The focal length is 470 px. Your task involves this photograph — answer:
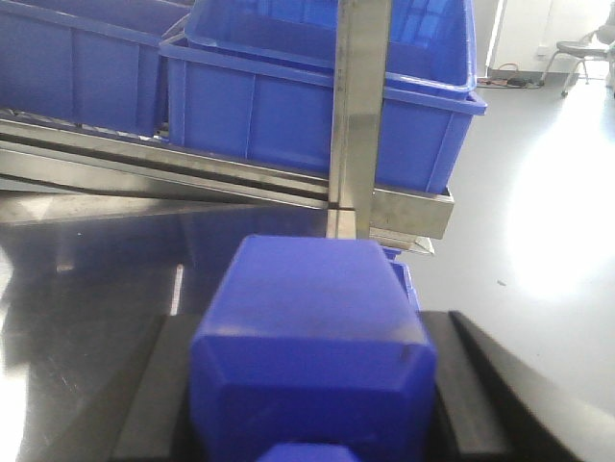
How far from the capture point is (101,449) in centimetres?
6.9

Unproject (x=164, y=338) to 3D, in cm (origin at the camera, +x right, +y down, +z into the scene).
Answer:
(-2.8, 2.5, 9.6)

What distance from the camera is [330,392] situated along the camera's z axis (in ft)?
0.236

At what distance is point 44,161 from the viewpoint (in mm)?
701

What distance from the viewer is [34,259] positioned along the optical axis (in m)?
0.555

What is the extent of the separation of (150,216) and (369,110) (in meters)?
0.333

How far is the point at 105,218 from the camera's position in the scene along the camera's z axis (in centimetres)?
64.7

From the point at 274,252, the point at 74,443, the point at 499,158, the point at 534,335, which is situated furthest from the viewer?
the point at 499,158

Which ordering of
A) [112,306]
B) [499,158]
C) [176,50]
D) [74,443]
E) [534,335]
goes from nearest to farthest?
[74,443]
[112,306]
[176,50]
[534,335]
[499,158]

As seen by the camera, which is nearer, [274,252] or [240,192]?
[274,252]

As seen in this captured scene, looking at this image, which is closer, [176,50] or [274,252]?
[274,252]

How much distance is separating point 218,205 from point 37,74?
0.364 m

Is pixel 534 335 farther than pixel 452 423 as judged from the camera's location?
Yes

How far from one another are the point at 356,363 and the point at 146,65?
76.9 cm

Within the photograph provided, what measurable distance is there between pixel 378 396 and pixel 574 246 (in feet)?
7.227

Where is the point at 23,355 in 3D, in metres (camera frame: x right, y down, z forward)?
(-0.246, 0.124, 0.418)

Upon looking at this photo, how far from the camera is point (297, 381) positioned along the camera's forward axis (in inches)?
2.84

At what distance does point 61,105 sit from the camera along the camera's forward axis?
0.776 metres

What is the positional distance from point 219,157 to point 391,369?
68.6cm

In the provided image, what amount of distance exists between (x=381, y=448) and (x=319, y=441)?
0.010m

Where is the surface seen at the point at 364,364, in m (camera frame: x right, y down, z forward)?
(0.009, 0.023, 0.074)

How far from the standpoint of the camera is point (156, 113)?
2.615 ft

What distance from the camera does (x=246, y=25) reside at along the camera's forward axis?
921mm
